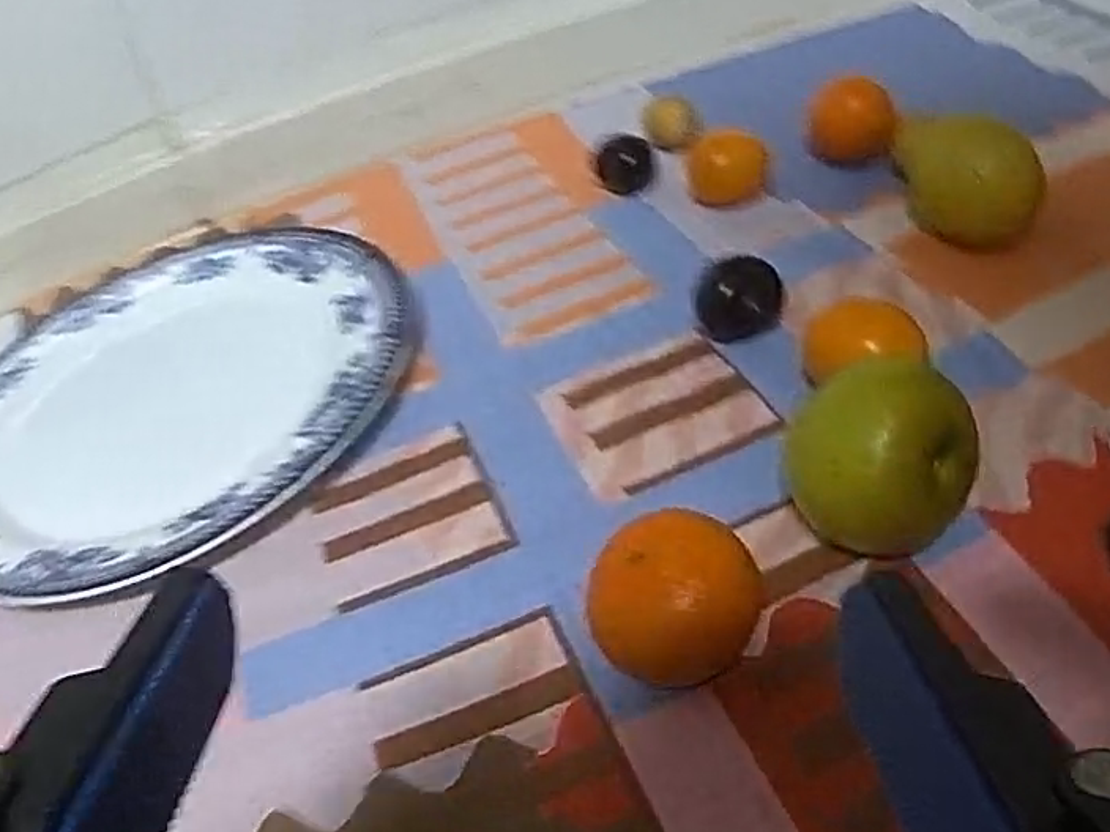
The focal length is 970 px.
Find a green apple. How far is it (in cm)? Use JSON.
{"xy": [882, 454], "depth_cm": 21.4}
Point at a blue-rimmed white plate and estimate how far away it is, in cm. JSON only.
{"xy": [182, 397], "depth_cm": 36.4}
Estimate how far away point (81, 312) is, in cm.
42.8
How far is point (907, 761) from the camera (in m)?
0.09
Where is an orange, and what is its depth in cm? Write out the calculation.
Pixel: (672, 596)
Opposite edges: (633, 678), (713, 518)
Apparent size = √((713 − 633)² + (678 − 518)²) = 179 px
Actual size ≈ 4.1 cm
Depth = focal length × actual size ÷ apparent size = 970 × 4.1 ÷ 179 = 22.2 cm
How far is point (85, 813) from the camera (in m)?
0.07
